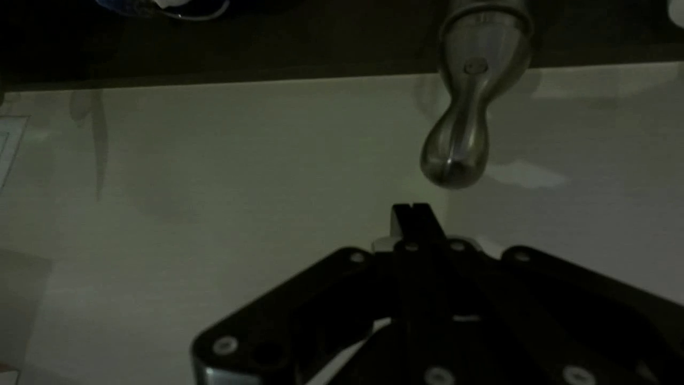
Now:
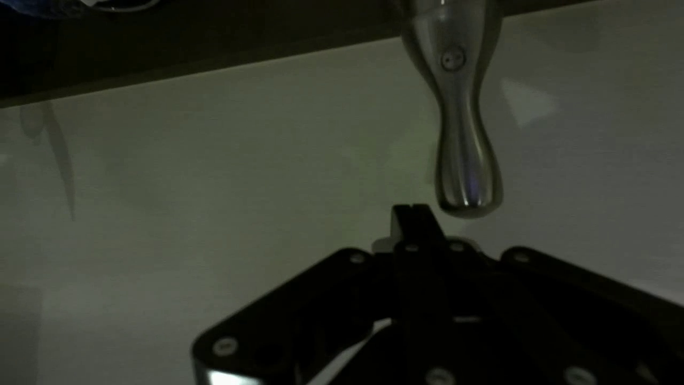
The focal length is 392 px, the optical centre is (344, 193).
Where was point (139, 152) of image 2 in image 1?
[173, 147]
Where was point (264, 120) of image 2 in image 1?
[297, 132]
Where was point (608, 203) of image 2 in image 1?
[617, 251]
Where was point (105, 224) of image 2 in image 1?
[127, 209]
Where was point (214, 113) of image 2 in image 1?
[251, 120]
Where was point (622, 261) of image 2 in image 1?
hidden
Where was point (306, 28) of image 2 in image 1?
[350, 55]
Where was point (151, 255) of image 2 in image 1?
[165, 244]
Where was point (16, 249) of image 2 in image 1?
[36, 222]
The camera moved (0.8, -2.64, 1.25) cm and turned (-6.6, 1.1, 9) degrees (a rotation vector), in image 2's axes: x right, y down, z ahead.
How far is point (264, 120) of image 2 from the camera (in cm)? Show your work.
In image 1: (297, 132)
Lens distortion: small
With the camera's turn undone = (297, 132) rotated by (6.6, -1.1, -9) degrees = (275, 94)
Disparity in y = 94 − 120 = -26 px
Pixels from centre = 94 − 193 = -99 px
Depth = (focal length × move down − pixels from centre × move ahead) / disparity = (392 × (-2.64) − (-99) × 1.25) / (-26) = (-1034.88 − (-123.75)) / (-26) = -911.13 / (-26) = 35.0 cm
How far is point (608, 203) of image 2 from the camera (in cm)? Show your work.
In image 1: (617, 251)
Lens distortion: small
With the camera's turn undone = (617, 251) rotated by (6.6, -1.1, -9) degrees = (607, 163)
Disparity in y = 163 − 203 = -40 px
Pixels from centre = 163 − 193 = -30 px
Depth = (focal length × move down − pixels from centre × move ahead) / disparity = (392 × (-2.64) − (-30) × 1.25) / (-40) = (-1034.88 − (-37.5)) / (-40) = -997.38 / (-40) = 24.9 cm
